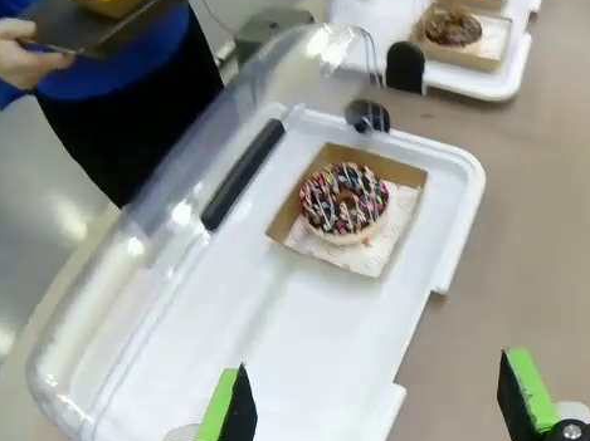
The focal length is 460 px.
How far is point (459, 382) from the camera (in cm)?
40.2
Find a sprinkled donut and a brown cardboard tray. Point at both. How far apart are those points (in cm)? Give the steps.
Sprinkled donut: pixel (344, 199), depth ≈ 47.4 cm
Brown cardboard tray: pixel (483, 57), depth ≈ 60.3 cm
Difference across the image ≈ 28.9 cm
Depth difference = 60.3 - 47.4 = 12.9 cm
Total distance = sqrt(difference across the image^2 + depth difference^2) = sqrt(28.9^2 + 12.9^2) = 31.6 cm
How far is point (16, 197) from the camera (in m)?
1.797
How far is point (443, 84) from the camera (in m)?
0.584
